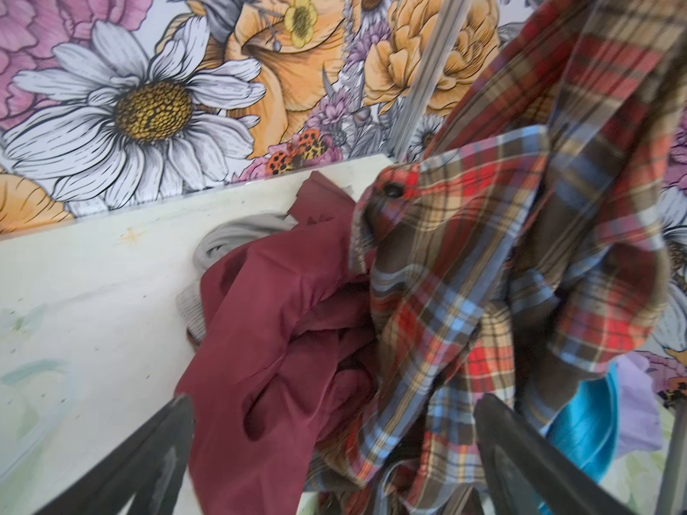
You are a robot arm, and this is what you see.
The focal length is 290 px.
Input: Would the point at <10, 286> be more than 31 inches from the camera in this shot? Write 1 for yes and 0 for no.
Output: 0
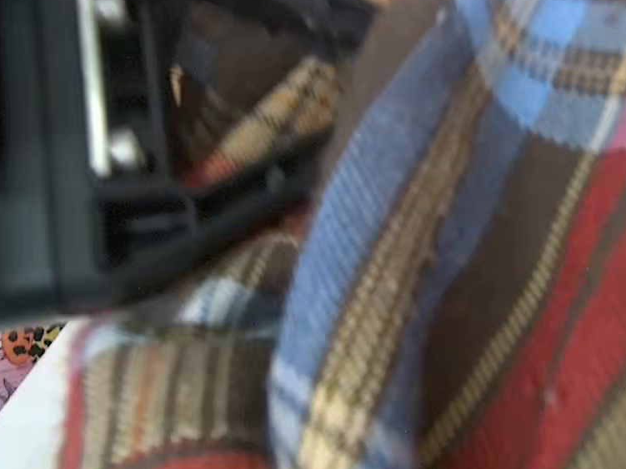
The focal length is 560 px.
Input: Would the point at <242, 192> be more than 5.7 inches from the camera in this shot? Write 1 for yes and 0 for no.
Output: 0
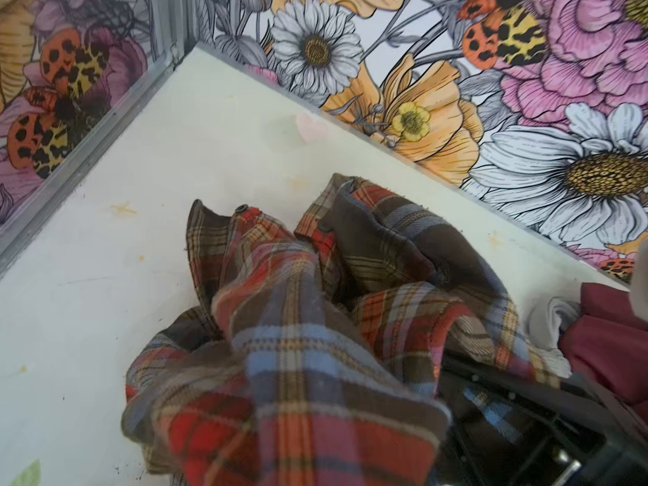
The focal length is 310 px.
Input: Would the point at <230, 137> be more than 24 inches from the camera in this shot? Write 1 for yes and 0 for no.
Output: 0
